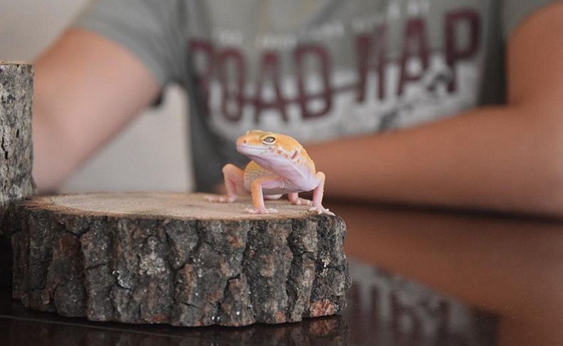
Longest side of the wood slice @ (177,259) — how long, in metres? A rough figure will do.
about 0.12 metres

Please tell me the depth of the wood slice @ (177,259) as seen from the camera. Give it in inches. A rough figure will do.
about 15 inches

